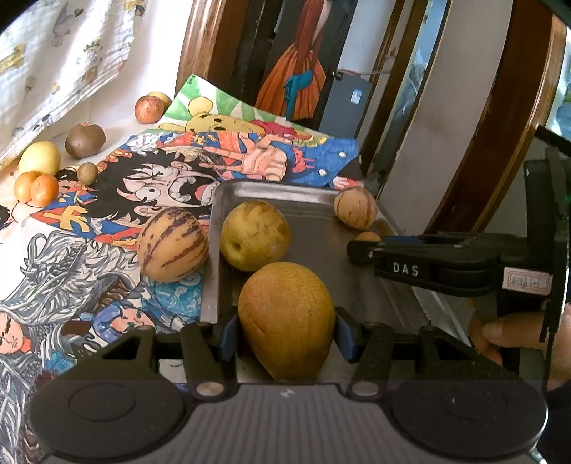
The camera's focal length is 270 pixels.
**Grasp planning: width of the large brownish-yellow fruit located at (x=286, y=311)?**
48 mm

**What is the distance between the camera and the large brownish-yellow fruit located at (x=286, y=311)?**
122 mm

